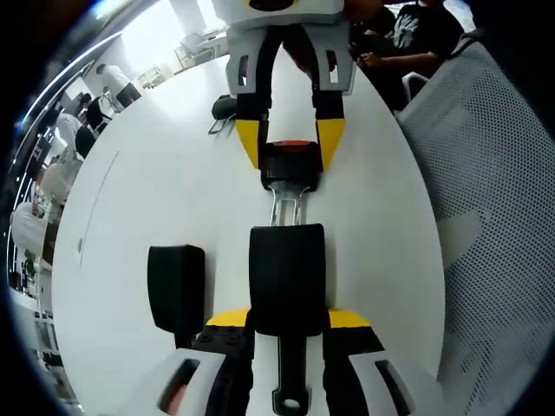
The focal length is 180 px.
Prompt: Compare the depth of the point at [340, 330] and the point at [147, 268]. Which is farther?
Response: the point at [147, 268]

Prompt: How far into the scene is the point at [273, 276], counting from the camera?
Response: approx. 10.8 centimeters

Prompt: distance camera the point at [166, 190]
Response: approx. 19.8 centimeters

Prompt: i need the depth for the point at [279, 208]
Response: approx. 16.5 centimeters

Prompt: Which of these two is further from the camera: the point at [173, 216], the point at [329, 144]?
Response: the point at [173, 216]

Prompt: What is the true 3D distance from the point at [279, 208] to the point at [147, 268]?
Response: approx. 13.8 centimeters

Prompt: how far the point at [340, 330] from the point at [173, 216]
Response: approx. 19.7 centimeters

